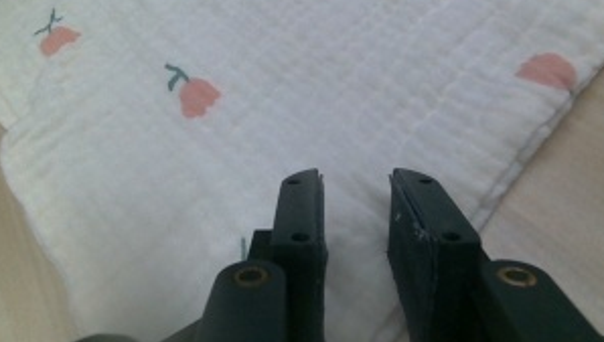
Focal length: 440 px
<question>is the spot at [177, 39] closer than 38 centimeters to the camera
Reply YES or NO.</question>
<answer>YES.</answer>
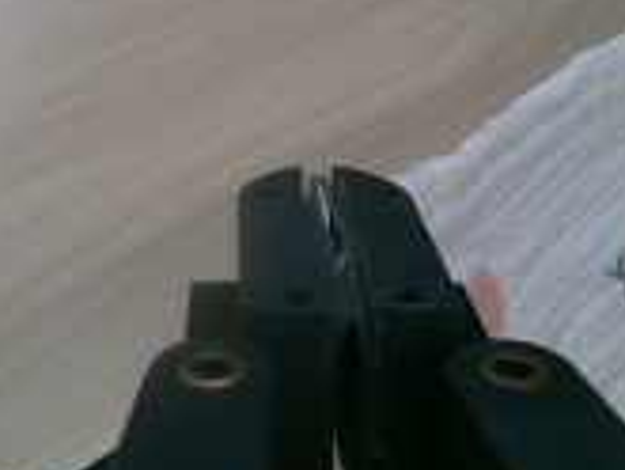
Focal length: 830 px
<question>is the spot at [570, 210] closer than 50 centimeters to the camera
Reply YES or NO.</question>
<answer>YES.</answer>
